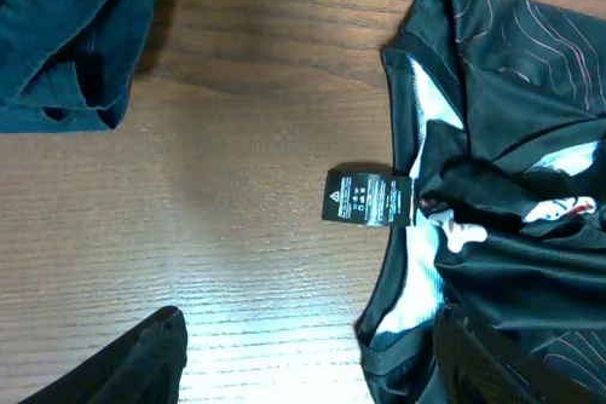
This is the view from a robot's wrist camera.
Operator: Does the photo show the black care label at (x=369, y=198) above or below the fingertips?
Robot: In the photo, the black care label at (x=369, y=198) is above the fingertips.
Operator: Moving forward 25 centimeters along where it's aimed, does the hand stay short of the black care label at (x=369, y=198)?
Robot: Nope
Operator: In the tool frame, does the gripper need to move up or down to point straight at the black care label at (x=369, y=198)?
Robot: For pointing at the black care label at (x=369, y=198), the required vertical shift in gripper coordinates is down.
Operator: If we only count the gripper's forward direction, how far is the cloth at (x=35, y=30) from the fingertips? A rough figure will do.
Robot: The gripper's remaining advance to be level with the cloth at (x=35, y=30) is 9 centimeters.
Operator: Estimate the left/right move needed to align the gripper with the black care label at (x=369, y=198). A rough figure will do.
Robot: To be in line with the black care label at (x=369, y=198), the fingertips should slide 3 centimeters right.
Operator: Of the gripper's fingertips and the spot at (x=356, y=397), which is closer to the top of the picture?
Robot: The gripper's fingertips are closer to the top edge than the spot at (x=356, y=397).
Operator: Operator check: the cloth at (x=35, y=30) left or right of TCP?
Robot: To reach the cloth at (x=35, y=30), the hand has to go left.
